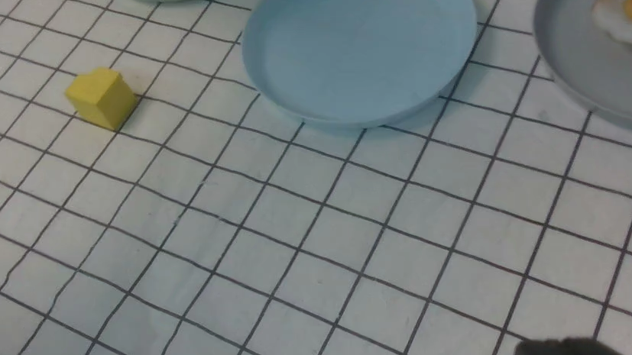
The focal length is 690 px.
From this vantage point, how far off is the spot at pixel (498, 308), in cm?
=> 43.4 cm
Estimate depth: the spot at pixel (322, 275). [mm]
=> 466 mm
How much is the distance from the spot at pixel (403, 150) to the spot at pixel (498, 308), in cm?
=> 13.8 cm
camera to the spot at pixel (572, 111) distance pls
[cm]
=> 50.9 cm
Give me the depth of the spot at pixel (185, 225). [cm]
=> 50.7 cm
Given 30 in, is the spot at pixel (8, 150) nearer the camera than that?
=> yep
